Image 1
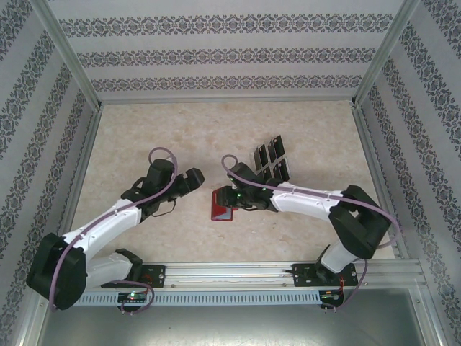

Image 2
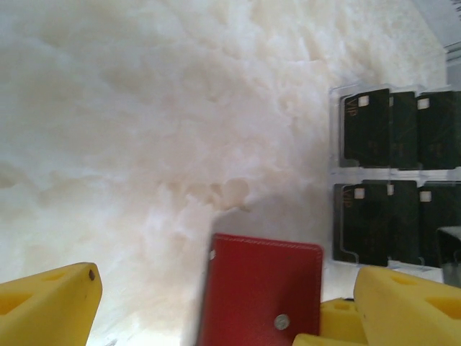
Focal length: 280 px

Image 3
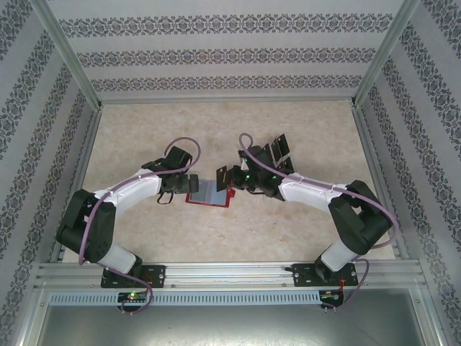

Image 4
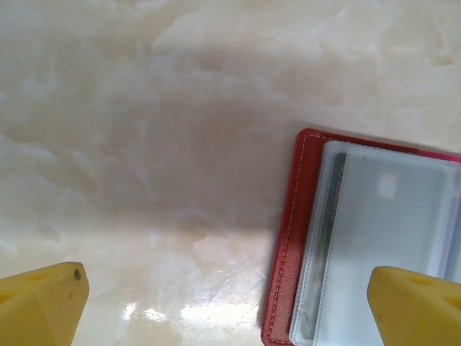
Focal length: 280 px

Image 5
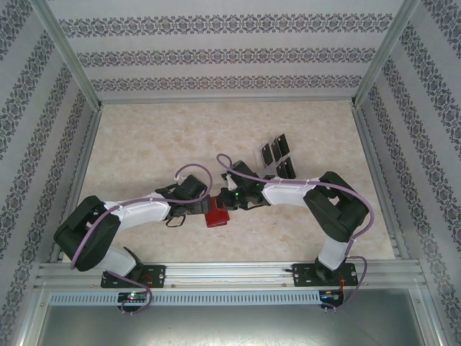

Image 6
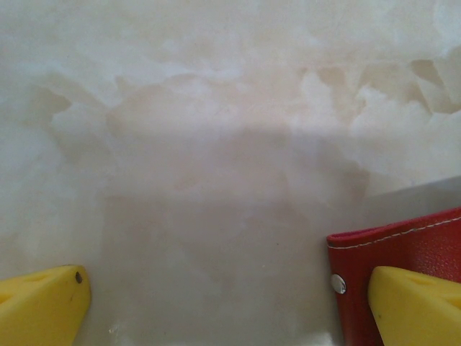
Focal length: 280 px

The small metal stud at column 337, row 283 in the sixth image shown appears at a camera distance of 9.7 centimeters.
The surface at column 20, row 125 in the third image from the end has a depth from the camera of 13.0 centimeters.
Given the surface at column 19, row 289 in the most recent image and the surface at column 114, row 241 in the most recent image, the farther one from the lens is the surface at column 114, row 241 in the most recent image.
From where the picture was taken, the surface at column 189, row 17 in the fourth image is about 12.9 centimeters away.
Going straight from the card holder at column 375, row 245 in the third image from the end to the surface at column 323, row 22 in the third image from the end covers 11.0 centimeters.
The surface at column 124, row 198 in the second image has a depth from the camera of 17.6 centimeters.
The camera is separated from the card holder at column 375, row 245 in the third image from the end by 13.9 centimeters.
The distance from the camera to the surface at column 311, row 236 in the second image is 29.4 centimeters.
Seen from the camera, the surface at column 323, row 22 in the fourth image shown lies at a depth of 13.1 centimeters.
